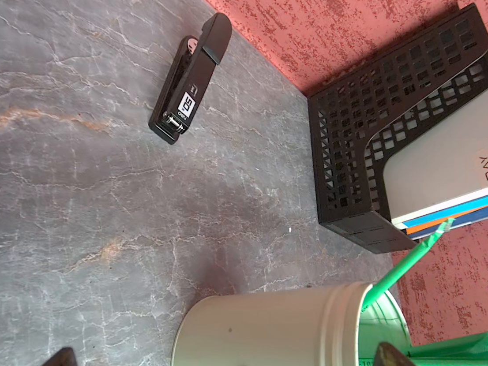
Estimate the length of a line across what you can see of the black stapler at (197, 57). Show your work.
Physical size ≈ 14.8 cm
Edges: (160, 136), (219, 13)
Size in the image = sqrt((219 - 160)^2 + (136 - 13)^2) = 136 px
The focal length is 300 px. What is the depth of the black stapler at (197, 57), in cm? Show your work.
Depth = focal length * physical size / size in the image = 300 * 14.8 / 136 = 32.6 cm
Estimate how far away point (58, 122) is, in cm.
23.1
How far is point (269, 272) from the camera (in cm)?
37.5
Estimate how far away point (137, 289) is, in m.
0.24
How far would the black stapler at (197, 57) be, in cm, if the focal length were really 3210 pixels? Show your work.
Depth = focal length * physical size / size in the image = 3210 * 14.8 / 136 = 349.3 cm
